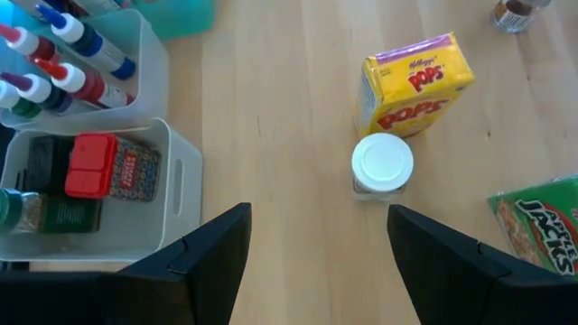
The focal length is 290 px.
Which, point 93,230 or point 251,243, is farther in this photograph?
point 93,230

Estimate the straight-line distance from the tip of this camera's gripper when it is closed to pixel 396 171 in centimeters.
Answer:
12.4

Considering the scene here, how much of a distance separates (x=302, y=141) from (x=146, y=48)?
0.215 meters

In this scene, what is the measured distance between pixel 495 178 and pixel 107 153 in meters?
0.395

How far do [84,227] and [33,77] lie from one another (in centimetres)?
17.3

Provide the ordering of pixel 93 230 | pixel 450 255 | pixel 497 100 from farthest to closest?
pixel 93 230 > pixel 497 100 > pixel 450 255

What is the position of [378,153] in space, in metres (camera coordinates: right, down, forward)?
(0.065, -0.009, 0.218)

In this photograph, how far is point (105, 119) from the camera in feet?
1.089

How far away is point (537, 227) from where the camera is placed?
23.0cm

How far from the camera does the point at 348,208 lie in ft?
1.046

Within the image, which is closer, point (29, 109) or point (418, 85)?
point (418, 85)

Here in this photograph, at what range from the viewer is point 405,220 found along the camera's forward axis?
0.092 m

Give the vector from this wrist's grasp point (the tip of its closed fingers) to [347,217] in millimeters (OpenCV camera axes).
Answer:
(50, 37, 208)

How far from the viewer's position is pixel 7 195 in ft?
0.880

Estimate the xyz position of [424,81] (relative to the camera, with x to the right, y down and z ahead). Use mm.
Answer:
(94, -59, 206)

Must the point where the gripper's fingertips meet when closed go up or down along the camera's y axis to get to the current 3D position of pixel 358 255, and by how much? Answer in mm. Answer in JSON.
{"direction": "down", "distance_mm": 75}

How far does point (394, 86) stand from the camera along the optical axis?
20.9cm

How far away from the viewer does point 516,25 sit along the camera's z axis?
315mm

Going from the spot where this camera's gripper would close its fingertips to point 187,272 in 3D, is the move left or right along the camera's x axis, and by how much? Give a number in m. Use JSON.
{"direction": "left", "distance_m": 0.031}

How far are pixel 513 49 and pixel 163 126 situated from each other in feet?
1.284

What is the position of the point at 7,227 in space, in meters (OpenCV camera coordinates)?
(-0.262, 0.058, 0.267)

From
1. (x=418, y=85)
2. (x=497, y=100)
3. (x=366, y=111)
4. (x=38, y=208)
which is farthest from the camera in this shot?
(x=497, y=100)

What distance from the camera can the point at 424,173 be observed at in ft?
1.024

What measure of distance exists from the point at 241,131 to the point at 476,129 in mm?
265

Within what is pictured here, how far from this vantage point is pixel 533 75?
0.313 m

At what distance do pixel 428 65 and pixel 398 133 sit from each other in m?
0.101
